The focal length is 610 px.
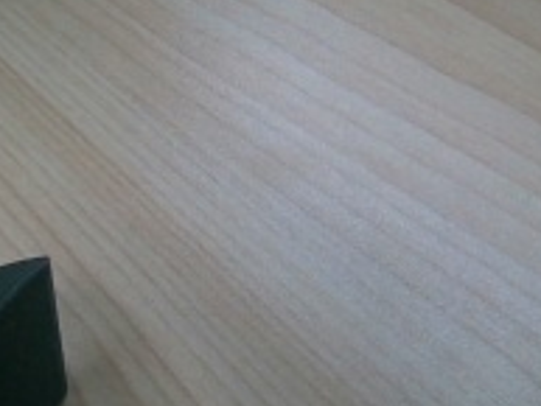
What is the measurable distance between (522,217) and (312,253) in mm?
51

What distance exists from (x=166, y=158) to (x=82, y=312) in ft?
0.142

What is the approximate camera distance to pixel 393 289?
0.440 ft

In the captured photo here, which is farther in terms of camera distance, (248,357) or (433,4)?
(433,4)

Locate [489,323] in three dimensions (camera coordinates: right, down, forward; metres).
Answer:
(0.047, 0.026, 0.129)

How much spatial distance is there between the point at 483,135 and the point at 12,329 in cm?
12.1

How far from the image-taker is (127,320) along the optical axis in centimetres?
13.3

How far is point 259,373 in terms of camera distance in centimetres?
12.6

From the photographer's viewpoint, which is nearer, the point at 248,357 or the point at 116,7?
the point at 248,357

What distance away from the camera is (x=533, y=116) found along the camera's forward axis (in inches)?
6.20

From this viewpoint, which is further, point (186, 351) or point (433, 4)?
point (433, 4)

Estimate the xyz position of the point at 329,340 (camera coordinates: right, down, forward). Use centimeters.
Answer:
(1.3, 2.9, 12.9)

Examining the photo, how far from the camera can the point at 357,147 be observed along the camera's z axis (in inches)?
6.07

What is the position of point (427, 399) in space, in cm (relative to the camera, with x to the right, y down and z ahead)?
(3.2, 4.0, 12.2)

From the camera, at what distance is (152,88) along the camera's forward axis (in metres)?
0.167

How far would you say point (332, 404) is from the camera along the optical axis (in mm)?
122

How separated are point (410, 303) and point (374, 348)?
13mm

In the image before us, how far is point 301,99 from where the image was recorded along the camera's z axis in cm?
16.3

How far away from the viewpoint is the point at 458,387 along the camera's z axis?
0.402 ft

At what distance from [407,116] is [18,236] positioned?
0.331ft

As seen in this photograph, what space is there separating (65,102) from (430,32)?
0.336 feet
